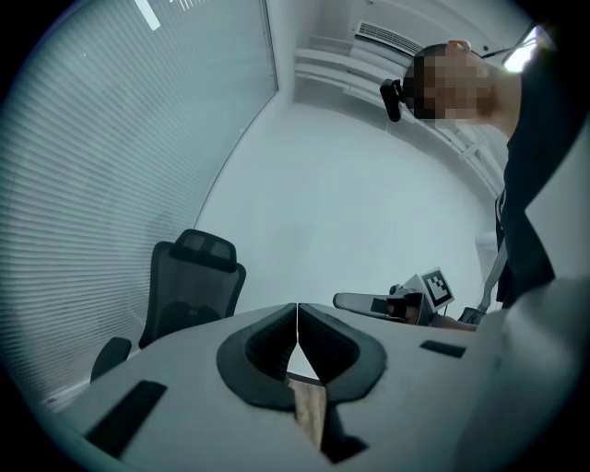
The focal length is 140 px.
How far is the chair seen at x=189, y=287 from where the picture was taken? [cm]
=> Maybe 58.0 cm.
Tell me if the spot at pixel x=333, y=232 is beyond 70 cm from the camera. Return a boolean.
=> true
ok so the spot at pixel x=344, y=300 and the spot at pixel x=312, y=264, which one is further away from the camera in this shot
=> The spot at pixel x=312, y=264 sits farther back.
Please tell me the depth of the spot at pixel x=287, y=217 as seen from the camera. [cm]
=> 104.4 cm.
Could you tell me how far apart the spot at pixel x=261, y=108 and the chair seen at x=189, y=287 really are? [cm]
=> About 136.8 cm, straight-line.
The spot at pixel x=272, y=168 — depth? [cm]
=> Depth: 109.3 cm.
